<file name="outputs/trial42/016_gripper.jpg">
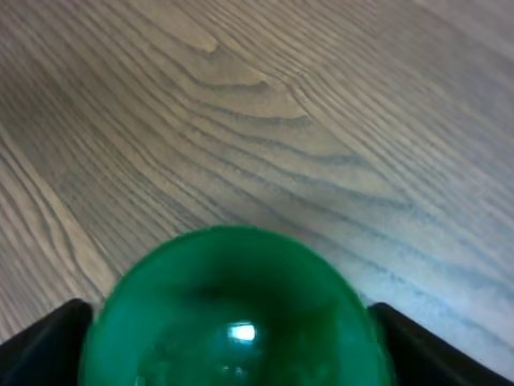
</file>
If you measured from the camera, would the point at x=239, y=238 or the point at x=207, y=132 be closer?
the point at x=239, y=238
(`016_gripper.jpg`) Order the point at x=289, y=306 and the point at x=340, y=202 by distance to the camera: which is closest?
the point at x=289, y=306
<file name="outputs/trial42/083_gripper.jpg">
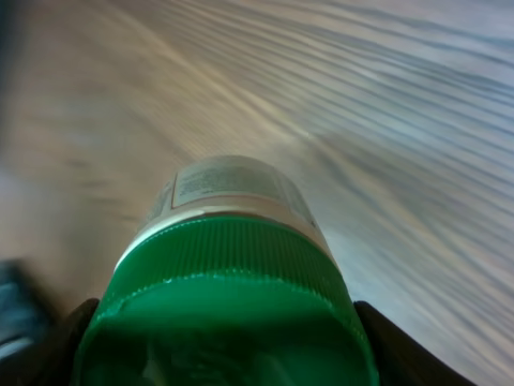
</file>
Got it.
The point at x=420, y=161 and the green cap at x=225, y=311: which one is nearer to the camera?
the green cap at x=225, y=311
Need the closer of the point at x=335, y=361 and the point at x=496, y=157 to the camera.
the point at x=335, y=361
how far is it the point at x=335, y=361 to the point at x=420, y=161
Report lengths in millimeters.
roughly 175 millimeters
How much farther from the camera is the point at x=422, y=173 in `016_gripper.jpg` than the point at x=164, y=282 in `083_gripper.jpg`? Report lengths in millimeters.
102 millimeters
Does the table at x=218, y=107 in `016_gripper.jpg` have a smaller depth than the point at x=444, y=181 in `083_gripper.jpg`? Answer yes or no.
yes
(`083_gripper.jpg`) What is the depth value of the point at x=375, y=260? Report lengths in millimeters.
roughly 237 millimeters
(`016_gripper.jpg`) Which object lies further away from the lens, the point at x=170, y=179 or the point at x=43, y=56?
the point at x=43, y=56
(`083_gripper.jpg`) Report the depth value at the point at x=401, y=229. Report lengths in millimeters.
roughly 227 millimeters
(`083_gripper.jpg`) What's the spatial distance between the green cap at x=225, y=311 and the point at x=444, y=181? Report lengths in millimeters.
roughly 188 millimeters
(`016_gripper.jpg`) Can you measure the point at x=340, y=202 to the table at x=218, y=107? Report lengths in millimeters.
roughly 79 millimeters
